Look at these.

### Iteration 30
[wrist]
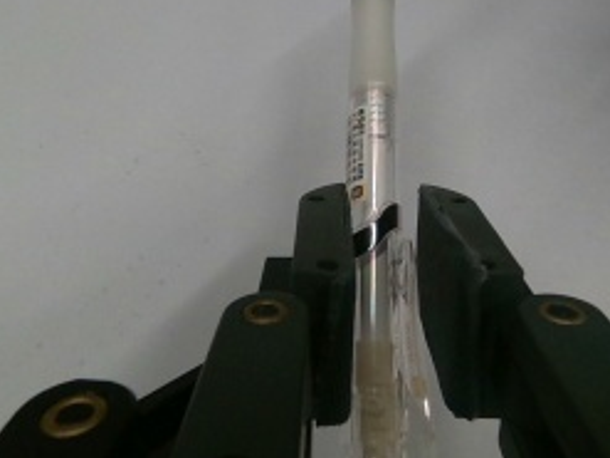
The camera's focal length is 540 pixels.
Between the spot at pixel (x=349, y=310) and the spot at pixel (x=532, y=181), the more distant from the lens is the spot at pixel (x=532, y=181).
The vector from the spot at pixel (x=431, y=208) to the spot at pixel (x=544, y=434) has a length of 1.7 inches.
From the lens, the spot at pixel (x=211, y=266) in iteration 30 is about 5.5 inches away.

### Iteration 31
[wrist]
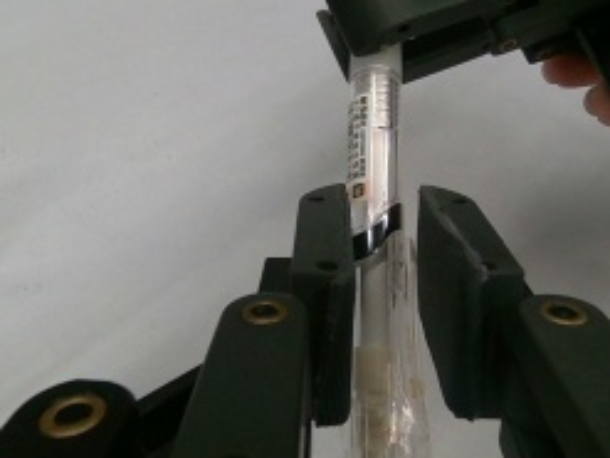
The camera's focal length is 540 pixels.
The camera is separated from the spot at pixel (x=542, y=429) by 2.6 inches.
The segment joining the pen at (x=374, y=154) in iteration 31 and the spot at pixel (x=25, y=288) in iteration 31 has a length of 5.1 inches.

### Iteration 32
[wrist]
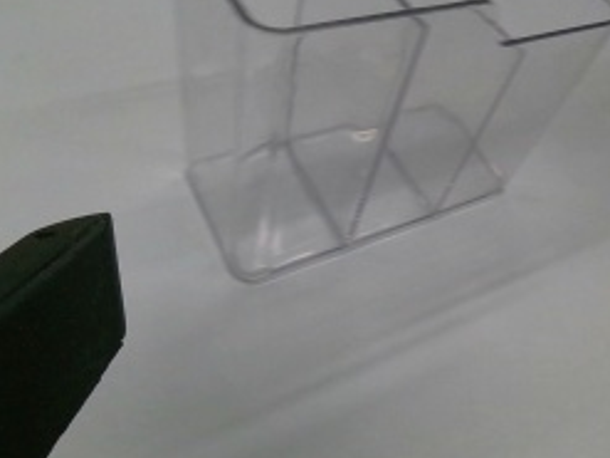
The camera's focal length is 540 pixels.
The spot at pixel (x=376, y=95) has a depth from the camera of 5.3 inches.
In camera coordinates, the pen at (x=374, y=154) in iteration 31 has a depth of 4.0 inches.
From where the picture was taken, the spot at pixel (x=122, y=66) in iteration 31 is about 9.8 inches away.
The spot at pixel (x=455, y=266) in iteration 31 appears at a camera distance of 3.3 inches.
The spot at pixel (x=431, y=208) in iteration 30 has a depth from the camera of 3.7 inches.
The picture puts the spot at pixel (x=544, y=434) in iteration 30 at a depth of 2.4 inches.
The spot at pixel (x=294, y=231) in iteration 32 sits 7.0 inches from the camera.
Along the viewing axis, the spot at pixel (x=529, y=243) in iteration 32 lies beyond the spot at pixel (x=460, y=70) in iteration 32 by 2.9 inches.
